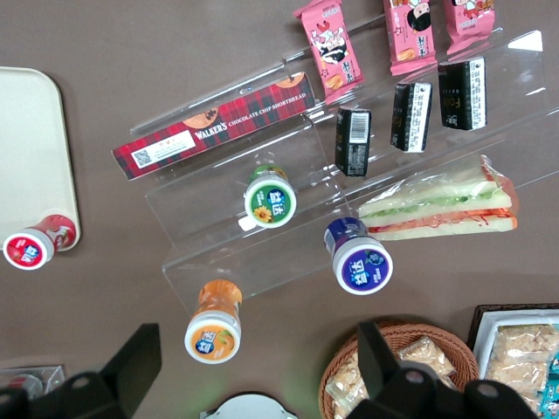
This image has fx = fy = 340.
Within the frame, could more equal-width items be lined up side by side to the left of the sandwich than to its right? yes
If the photo were flipped horizontally, which side would the sandwich be on, left or right? left
